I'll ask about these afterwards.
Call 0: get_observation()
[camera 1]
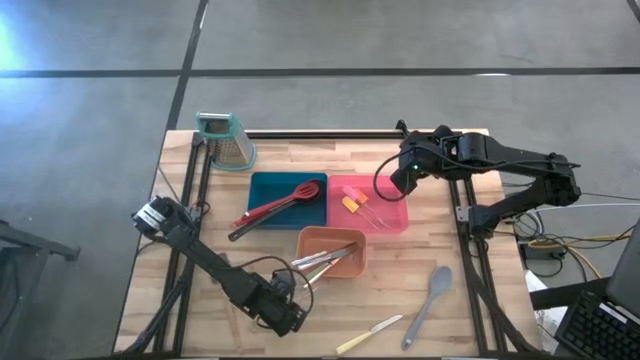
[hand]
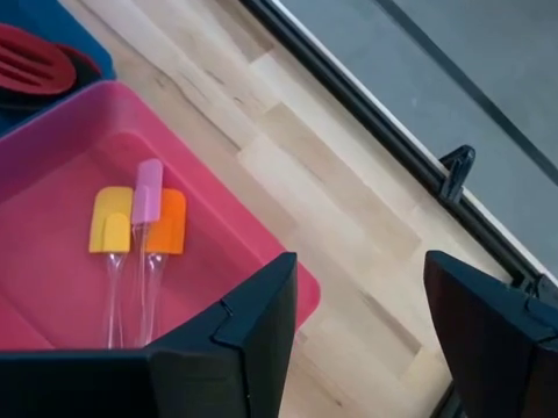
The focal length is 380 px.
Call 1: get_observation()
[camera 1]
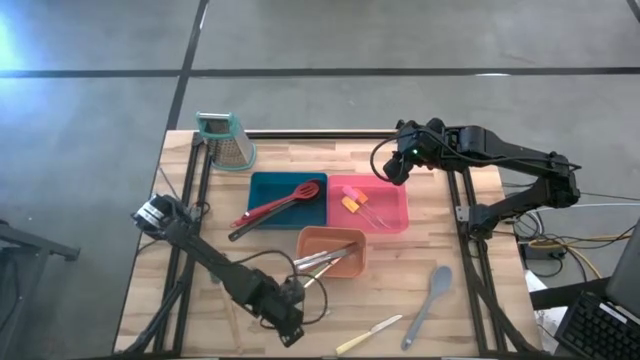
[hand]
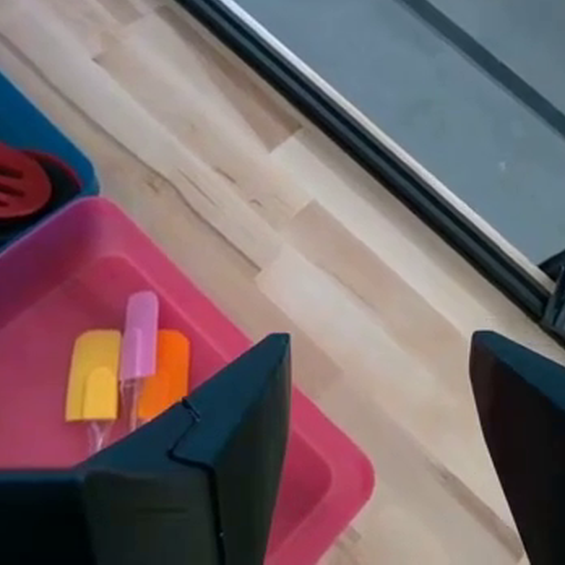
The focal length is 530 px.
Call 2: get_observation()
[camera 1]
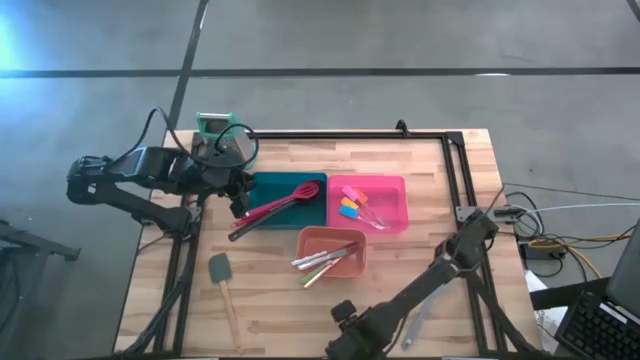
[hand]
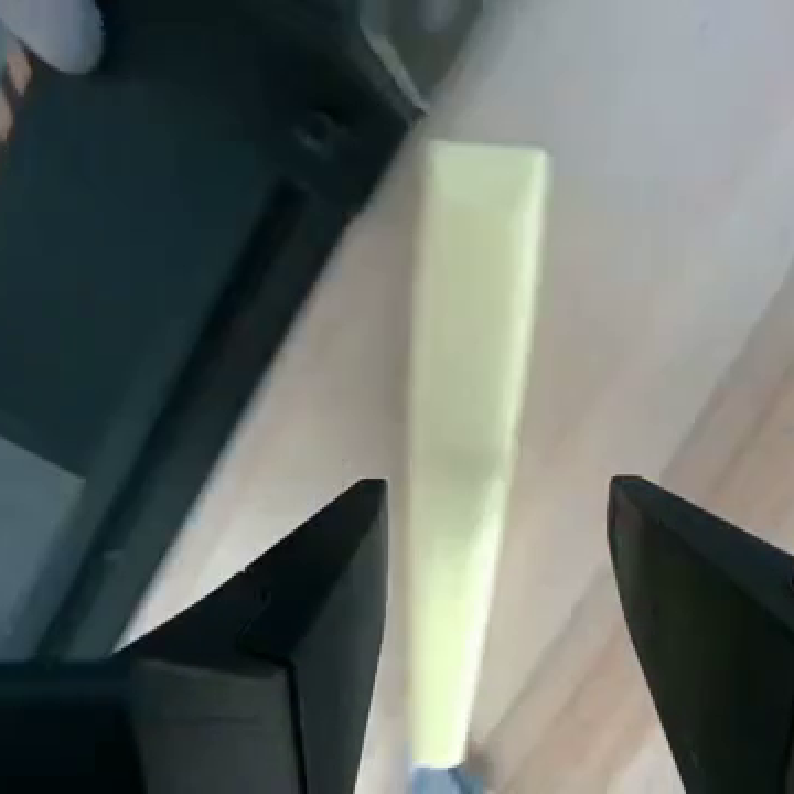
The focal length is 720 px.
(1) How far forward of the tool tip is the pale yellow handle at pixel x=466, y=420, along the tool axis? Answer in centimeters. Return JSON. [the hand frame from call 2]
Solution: {"answer_cm": 1.9}
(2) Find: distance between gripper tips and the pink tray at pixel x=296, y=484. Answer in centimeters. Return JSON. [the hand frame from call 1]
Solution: {"answer_cm": 28.2}
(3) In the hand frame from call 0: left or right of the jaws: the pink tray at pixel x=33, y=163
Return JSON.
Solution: {"answer": "left"}
